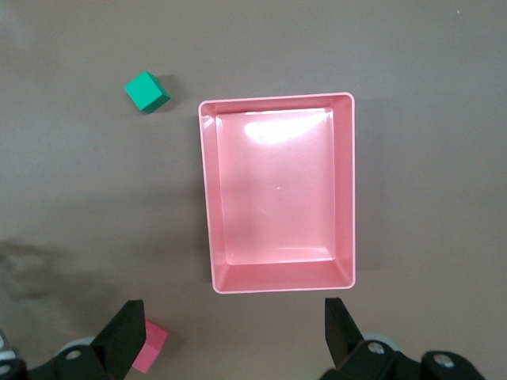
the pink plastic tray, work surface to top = 87 mm
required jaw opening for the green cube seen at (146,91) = 55 mm
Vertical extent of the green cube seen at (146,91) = 49 mm
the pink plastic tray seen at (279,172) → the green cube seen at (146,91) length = 276 mm
